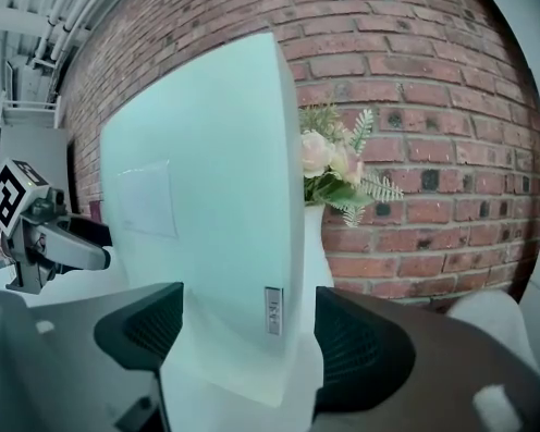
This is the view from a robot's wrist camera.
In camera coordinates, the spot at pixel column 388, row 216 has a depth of 11.4 in.
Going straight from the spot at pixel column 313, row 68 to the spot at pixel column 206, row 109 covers 13.0 in.
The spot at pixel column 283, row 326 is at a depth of 3.1 in.
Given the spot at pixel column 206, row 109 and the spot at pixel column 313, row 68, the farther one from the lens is the spot at pixel column 313, row 68.
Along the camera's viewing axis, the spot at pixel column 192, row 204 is 3.2 in out.
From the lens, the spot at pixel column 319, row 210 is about 8.1 in away.
